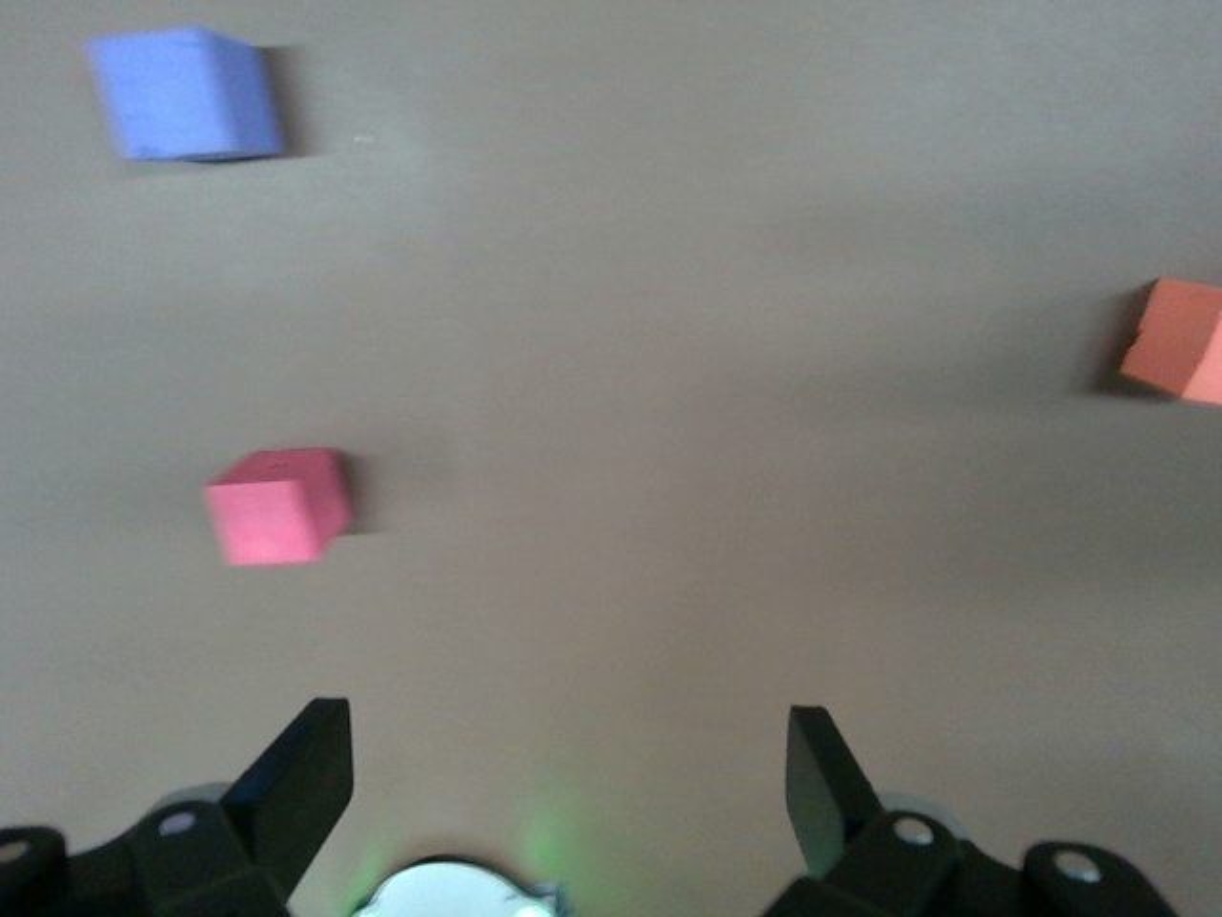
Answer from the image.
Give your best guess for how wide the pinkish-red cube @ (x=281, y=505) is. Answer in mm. About 94 millimetres across.
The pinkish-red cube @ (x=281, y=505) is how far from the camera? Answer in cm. It's about 47.6 centimetres away.
